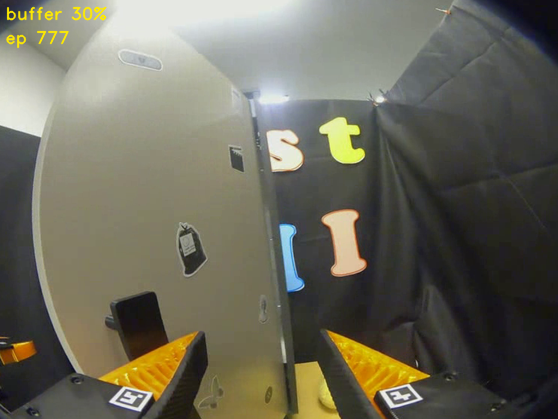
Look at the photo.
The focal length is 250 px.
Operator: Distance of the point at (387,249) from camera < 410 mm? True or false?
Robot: false
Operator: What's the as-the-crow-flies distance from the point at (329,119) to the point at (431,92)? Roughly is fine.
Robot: They're about 571 mm apart.
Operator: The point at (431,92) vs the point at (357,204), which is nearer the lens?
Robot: The point at (431,92) sits closer.
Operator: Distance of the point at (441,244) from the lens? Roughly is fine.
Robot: Its depth is about 762 mm.
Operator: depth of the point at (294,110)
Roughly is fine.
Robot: Approximately 1135 mm.
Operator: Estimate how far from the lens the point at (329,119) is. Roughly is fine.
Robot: Its depth is about 1143 mm.
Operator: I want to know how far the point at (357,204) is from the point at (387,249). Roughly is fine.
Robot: That's roughly 266 mm.
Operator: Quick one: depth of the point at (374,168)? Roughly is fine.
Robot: Maybe 1100 mm.
